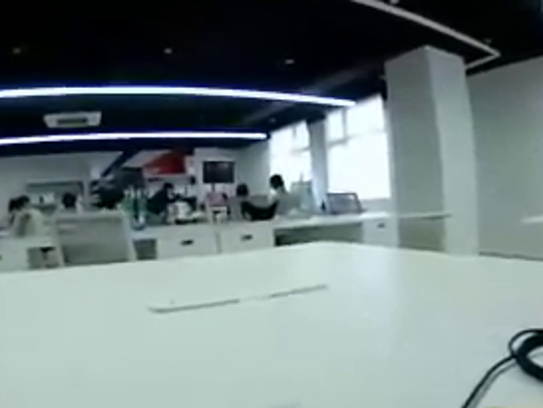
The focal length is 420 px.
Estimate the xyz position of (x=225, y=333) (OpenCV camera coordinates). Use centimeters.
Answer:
(-5.1, 14.7, 46.1)

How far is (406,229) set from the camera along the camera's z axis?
14.778 ft

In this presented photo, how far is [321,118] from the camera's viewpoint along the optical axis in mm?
6430

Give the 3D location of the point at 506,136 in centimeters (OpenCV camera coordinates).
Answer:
(316.4, -93.8, 495.3)

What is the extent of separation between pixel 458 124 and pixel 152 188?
429.0cm

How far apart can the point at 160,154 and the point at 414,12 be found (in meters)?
4.079

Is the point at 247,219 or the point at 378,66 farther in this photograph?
the point at 378,66

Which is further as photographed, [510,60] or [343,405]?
[510,60]

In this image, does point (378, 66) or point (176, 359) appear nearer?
point (176, 359)

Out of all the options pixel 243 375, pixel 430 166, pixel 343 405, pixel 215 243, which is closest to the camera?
pixel 343 405

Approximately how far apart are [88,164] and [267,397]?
610.8 cm

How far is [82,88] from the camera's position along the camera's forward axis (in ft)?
15.158

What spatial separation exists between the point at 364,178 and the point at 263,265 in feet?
17.817

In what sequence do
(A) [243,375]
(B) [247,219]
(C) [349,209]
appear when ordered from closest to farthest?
(A) [243,375], (B) [247,219], (C) [349,209]

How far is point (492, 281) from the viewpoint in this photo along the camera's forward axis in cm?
63.0

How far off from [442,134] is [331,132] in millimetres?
2366

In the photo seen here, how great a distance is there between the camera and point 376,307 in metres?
0.539

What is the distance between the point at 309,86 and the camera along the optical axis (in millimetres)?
5762

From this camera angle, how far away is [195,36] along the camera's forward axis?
414.2cm

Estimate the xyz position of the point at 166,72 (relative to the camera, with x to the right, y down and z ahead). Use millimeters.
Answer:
(-1272, -1635, 4886)

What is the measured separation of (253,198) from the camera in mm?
3745

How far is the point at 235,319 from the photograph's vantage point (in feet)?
1.703

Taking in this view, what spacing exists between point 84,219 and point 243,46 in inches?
125.42
